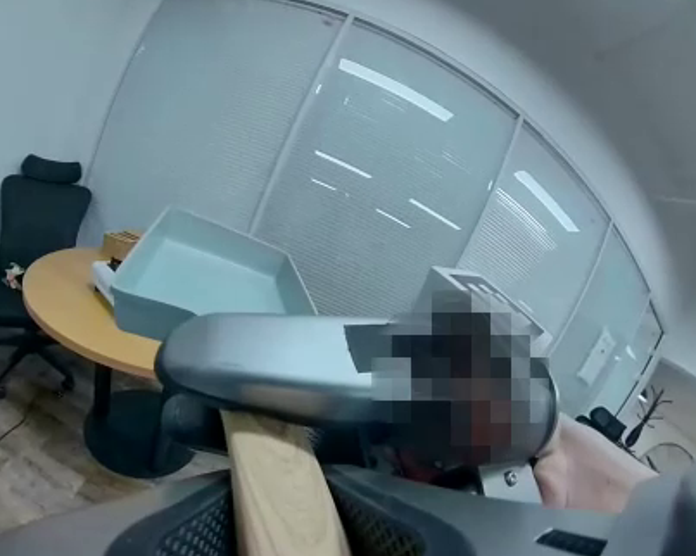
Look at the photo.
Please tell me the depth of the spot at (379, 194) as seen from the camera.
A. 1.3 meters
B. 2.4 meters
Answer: A
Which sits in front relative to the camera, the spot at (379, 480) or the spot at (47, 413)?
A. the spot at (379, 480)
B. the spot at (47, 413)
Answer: A
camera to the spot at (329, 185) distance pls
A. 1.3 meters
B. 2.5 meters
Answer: A
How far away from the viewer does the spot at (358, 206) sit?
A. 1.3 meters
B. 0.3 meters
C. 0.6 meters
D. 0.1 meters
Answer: A
